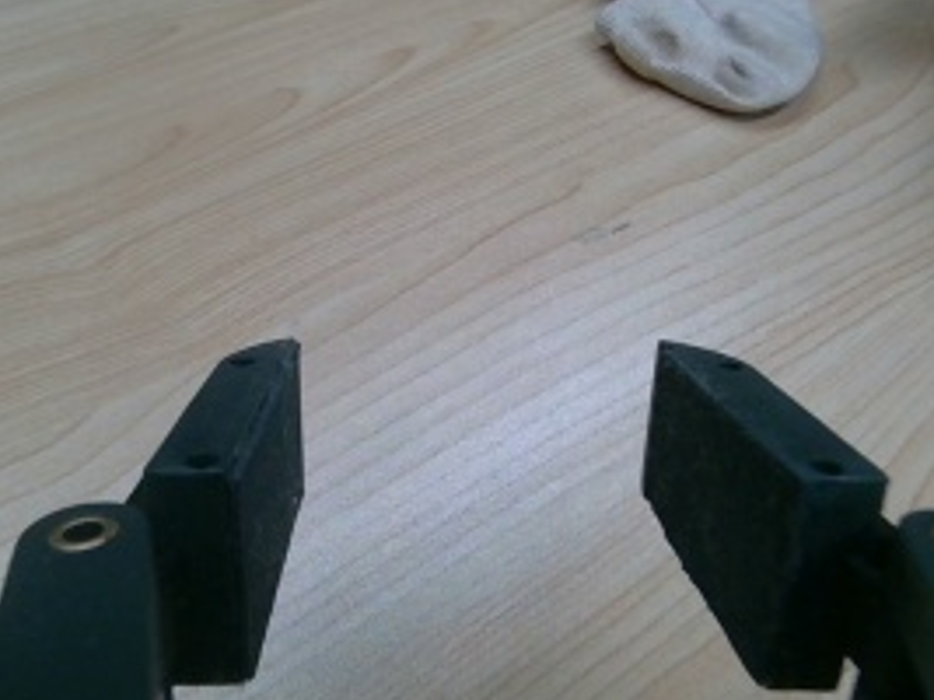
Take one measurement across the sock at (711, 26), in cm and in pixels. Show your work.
Real size ~ 8.4 cm
Opposite edges: (596, 26), (816, 26)
Size in the image = 816 - 596 = 220 px
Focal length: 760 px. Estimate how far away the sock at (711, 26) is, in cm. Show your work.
Distance = focal length * real size / size in the image = 760 * 8.4 / 220 = 29.0 cm
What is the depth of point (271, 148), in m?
0.245
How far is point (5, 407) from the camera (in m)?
0.182
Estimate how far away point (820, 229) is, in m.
0.227
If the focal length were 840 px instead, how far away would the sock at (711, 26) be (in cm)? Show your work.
Distance = focal length * real size / size in the image = 840 * 8.4 / 220 = 32.1 cm
